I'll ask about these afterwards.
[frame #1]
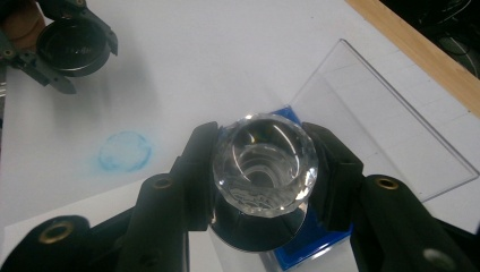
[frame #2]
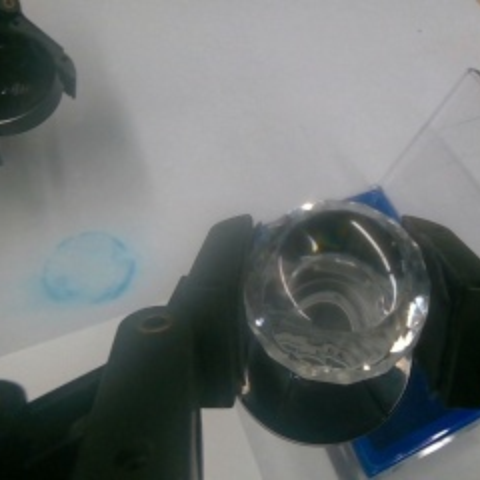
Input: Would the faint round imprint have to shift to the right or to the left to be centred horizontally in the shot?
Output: right
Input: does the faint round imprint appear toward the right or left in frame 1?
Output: left
